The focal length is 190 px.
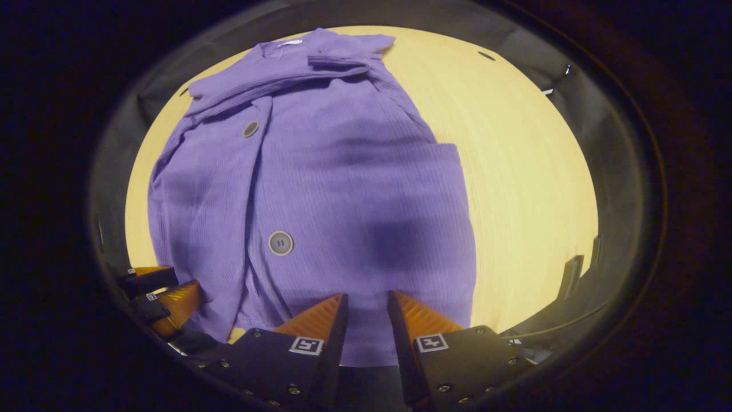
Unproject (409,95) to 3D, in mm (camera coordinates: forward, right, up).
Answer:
(169, 49, 151)

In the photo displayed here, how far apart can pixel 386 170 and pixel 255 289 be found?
158mm

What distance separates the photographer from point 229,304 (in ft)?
0.393

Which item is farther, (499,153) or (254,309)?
(499,153)

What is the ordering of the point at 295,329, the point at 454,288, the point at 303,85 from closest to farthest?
the point at 295,329
the point at 454,288
the point at 303,85

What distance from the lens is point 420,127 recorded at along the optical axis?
136mm

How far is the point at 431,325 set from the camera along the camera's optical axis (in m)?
0.085

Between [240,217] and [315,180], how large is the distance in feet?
0.236

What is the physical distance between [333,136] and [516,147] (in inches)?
8.44

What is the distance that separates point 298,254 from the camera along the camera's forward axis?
129 mm

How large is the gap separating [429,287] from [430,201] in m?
0.075

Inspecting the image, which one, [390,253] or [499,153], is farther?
[499,153]

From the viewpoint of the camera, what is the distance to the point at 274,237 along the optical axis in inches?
5.09

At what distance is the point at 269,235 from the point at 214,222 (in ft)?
0.207

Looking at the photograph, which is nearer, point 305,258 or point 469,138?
point 305,258

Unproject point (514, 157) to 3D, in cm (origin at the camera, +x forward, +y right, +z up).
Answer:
(15.6, 17.3, 7.1)

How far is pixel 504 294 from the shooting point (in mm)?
128

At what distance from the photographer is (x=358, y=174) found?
0.134 m

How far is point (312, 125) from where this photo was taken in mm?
142

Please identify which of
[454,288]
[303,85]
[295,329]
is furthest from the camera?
[303,85]

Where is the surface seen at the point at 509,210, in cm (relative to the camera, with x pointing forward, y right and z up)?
(14.3, 14.1, 0.0)

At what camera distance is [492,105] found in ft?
0.570

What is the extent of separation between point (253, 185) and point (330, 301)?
0.123 m
